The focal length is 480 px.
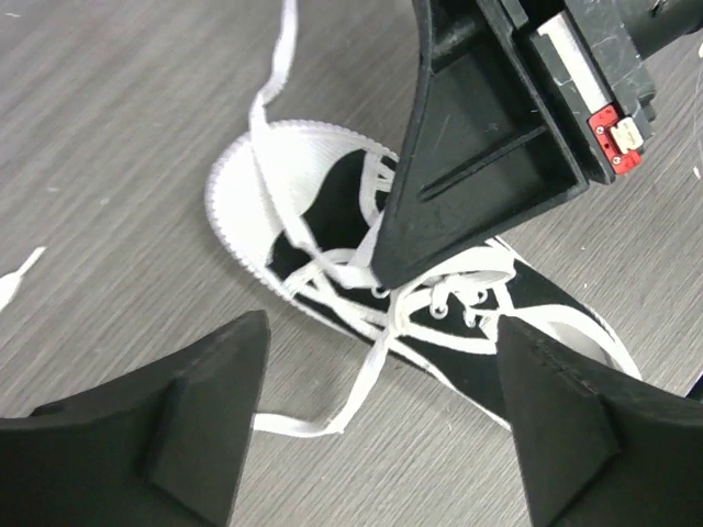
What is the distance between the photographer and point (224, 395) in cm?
11.3

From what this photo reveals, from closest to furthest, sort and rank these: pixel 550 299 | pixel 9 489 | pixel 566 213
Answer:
pixel 9 489
pixel 550 299
pixel 566 213

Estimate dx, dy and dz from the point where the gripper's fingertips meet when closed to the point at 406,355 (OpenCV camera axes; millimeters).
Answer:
(17, 24, 71)

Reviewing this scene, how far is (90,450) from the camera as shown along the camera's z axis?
0.065 metres

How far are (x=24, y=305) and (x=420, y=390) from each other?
0.214 m

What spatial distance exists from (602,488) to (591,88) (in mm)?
105

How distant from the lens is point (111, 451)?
69 millimetres

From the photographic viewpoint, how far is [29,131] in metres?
0.252

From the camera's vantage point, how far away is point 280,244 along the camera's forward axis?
0.744 ft

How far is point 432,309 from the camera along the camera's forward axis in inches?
8.24

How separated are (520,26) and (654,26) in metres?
0.040

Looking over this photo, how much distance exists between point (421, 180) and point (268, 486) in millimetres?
201

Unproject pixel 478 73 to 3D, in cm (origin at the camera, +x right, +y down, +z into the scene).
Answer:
(4.0, -6.0, 14.7)

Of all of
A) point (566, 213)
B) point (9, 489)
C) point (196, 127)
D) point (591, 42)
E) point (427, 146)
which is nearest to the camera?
point (9, 489)

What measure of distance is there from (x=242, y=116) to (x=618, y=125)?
0.196m

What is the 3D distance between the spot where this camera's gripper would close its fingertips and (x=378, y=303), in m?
0.071

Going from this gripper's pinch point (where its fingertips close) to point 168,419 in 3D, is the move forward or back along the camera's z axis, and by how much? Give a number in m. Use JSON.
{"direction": "back", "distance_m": 0.063}

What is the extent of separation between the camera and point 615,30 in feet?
0.401

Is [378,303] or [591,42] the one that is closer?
[591,42]

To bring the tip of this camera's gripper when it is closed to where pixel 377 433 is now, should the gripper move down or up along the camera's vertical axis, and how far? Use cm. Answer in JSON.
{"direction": "down", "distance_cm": 8.0}

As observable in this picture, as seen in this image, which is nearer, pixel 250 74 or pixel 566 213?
pixel 250 74

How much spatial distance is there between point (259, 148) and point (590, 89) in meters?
0.147

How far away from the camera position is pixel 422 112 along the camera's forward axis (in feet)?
0.484

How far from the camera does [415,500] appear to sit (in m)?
0.278

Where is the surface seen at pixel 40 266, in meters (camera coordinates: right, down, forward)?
(-0.158, 0.001, 0.253)

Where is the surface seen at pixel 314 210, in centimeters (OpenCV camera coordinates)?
(-1.7, -2.5, 23.0)

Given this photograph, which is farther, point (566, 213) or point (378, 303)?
point (566, 213)
